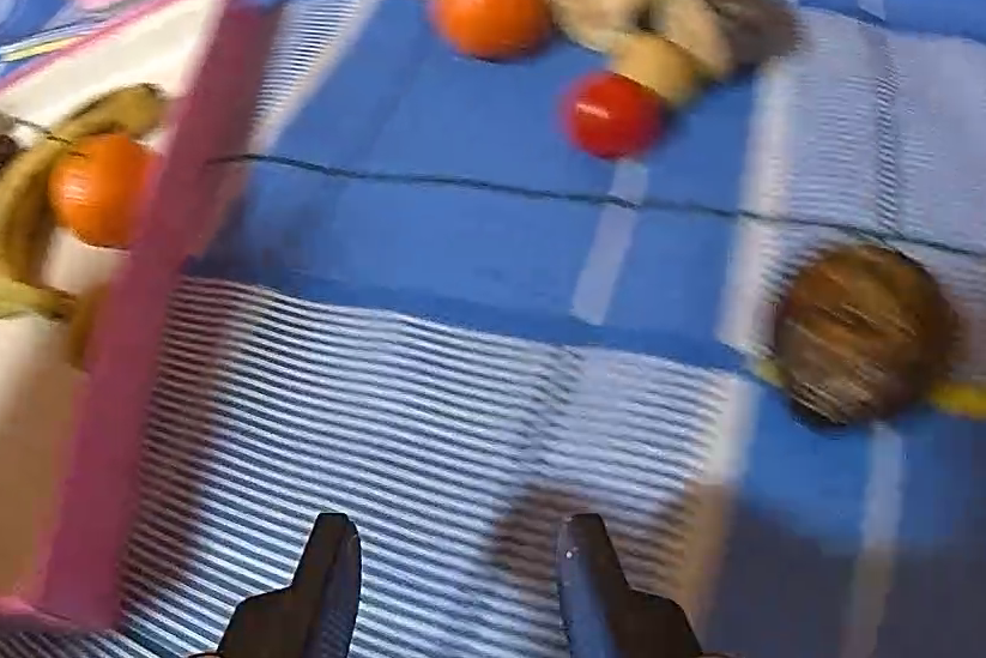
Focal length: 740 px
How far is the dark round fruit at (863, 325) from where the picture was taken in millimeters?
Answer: 135 mm
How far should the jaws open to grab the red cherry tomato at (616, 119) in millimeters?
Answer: 28 mm
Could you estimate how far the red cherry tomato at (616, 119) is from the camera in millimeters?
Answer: 200 mm
